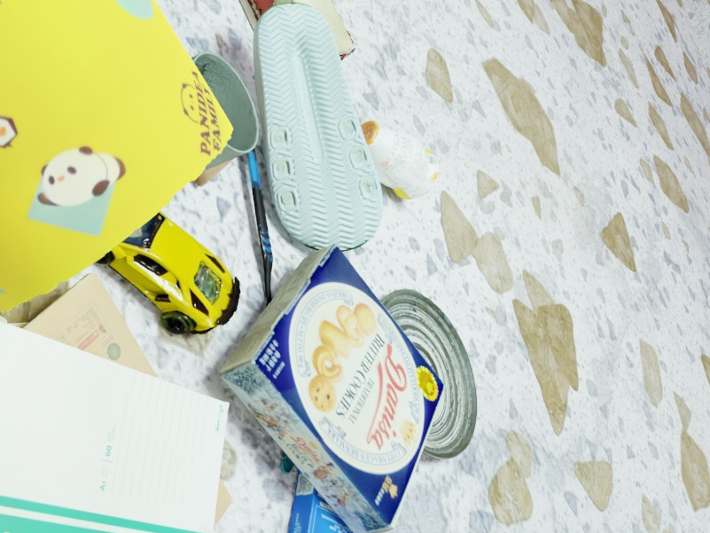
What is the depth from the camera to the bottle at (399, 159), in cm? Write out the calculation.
Opposite edges: (360, 126), (434, 182)
Actual span parallel to the image plane ≈ 10.5 cm
Span in the image = √((434 − 360)² + (182 − 126)²) = 93 px
Focal length ≈ 810 px
Distance from the camera = focal length × actual span ÷ span in the image = 810 × 10.5 ÷ 93 = 91.5 cm
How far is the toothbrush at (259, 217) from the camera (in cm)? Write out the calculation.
Opposite edges: (251, 150), (271, 299)
Actual span parallel to the image plane ≈ 13.8 cm
Span in the image = √((271 − 251)² + (299 − 150)²) = 150 px
Distance from the camera = focal length × actual span ÷ span in the image = 810 × 13.8 ÷ 150 = 74.5 cm
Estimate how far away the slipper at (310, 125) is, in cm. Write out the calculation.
Opposite edges: (273, 6), (348, 249)
Actual span parallel to the image plane ≈ 24.9 cm
Span in the image = √((348 − 273)² + (249 − 6)²) = 254 px
Distance from the camera = focal length × actual span ÷ span in the image = 810 × 24.9 ÷ 254 = 79.4 cm
